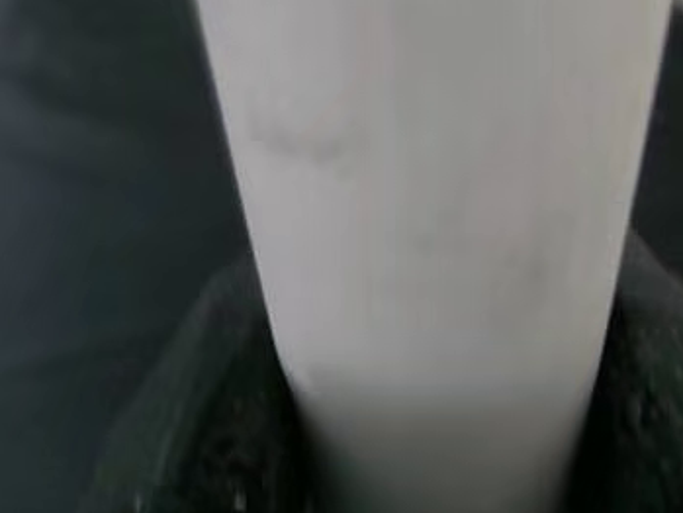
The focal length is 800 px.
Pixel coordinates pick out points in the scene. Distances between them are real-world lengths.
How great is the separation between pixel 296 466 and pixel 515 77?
42 mm

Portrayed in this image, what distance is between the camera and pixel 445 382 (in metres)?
0.06

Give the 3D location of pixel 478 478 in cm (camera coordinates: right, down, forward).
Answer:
(1.1, 1.8, 6.8)

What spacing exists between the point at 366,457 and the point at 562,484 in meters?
0.02

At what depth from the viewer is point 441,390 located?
0.06m

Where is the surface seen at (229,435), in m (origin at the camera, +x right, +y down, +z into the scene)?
(-0.009, 0.014, 0.065)

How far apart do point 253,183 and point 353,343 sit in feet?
0.05

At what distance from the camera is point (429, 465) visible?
6.7 centimetres

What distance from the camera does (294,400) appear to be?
73 millimetres

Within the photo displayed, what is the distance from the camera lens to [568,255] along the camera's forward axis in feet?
0.18

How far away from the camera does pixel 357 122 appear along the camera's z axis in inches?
2.07

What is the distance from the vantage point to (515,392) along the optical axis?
0.209 ft

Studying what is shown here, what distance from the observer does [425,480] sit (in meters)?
0.07

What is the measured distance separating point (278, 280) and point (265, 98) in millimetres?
15

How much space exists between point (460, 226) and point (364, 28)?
15mm

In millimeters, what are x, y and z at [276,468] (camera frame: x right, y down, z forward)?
(-5, 18, 69)

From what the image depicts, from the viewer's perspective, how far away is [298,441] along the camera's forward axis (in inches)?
2.95
